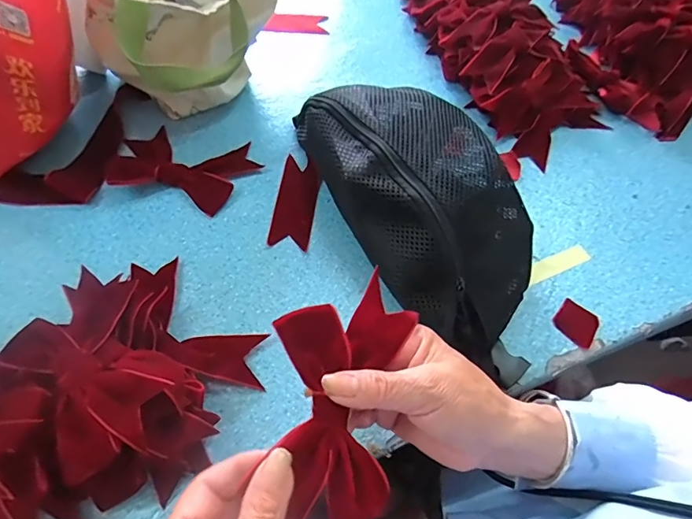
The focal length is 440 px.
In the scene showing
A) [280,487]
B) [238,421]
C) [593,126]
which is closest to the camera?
[280,487]

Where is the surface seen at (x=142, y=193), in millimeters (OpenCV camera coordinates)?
(-200, -65, 431)

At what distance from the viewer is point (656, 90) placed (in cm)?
52.3

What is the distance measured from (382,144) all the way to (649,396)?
274 mm

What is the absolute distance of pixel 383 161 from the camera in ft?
1.175

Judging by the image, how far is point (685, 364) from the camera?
1121mm

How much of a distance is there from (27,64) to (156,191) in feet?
0.454

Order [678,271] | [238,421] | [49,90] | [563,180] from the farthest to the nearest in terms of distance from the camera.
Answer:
[563,180] → [678,271] → [49,90] → [238,421]

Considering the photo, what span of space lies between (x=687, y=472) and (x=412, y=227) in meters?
0.234

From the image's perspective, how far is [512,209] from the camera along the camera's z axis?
1.238 feet

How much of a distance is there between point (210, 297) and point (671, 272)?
0.419 meters

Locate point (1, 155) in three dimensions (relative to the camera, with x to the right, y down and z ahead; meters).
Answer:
(-0.306, -0.092, 0.386)

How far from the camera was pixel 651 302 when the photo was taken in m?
0.401

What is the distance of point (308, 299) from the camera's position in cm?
38.2

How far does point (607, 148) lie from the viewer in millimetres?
497

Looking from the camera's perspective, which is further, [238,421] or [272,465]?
[238,421]

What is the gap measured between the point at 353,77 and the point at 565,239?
0.299 m

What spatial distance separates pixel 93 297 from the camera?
32.0cm

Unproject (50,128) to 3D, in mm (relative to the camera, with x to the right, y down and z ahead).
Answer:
(-268, -118, 396)

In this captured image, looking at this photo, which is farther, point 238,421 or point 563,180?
point 563,180

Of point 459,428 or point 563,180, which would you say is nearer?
point 459,428

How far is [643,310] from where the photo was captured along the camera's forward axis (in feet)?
1.299

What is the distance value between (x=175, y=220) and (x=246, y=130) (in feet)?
0.436
